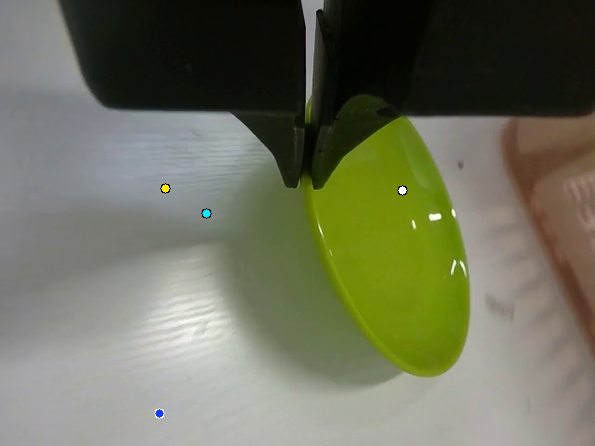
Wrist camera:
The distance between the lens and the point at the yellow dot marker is 16 cm.
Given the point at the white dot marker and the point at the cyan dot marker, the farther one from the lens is the point at the white dot marker.
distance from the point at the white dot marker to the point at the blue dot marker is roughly 17 cm
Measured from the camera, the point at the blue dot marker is 13 cm away.
